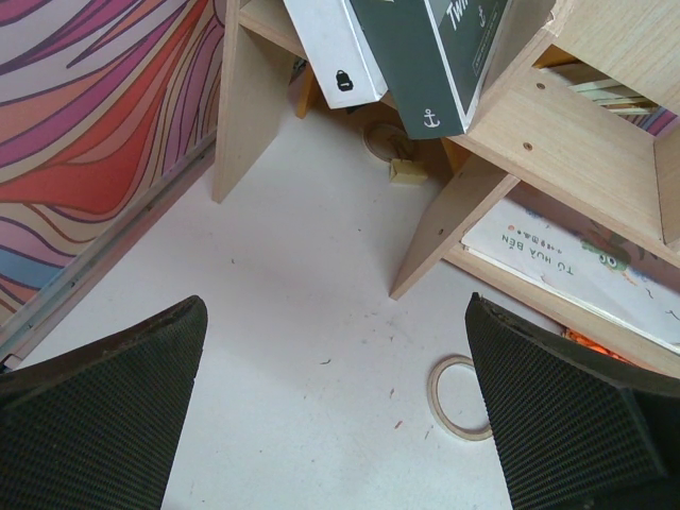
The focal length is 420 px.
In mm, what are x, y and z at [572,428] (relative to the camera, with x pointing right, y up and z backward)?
(46, -35, -82)

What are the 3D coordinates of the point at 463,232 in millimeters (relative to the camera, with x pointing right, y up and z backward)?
(116, 21, -394)

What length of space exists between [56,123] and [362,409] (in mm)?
394

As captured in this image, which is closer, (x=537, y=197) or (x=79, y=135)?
(x=79, y=135)

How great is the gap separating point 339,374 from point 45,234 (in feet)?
1.088

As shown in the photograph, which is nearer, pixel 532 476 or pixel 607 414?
pixel 607 414

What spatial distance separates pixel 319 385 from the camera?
1.446 feet

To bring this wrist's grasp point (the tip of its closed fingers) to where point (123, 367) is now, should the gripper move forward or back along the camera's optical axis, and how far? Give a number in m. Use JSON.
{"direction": "back", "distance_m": 0.057}

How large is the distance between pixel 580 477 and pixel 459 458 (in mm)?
414

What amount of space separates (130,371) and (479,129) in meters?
0.296

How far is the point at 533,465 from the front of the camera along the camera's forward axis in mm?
98

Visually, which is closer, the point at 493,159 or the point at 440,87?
the point at 440,87

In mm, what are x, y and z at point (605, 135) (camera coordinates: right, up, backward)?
(238, 107, -371)

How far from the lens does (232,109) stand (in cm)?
39.3

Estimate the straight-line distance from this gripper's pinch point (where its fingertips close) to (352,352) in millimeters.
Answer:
334

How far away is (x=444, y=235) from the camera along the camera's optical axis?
1.368ft

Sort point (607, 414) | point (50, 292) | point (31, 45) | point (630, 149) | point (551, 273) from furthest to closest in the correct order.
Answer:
point (50, 292) > point (551, 273) > point (630, 149) > point (31, 45) > point (607, 414)

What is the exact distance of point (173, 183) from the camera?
578mm

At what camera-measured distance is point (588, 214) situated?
321mm

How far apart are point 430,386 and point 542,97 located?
1.047 feet

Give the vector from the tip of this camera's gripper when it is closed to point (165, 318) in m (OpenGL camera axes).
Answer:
(-0.047, 0.000, 0.032)

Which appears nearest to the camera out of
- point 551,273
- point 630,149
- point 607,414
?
point 607,414

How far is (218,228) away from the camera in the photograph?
49.6 centimetres

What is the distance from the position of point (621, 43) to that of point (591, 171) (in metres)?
0.111

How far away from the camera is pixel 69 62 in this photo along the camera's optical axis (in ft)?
1.085

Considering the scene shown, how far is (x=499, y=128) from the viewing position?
326 millimetres

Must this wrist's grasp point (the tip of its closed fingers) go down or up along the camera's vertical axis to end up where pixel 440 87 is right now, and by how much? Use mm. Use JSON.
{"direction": "up", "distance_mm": 117}
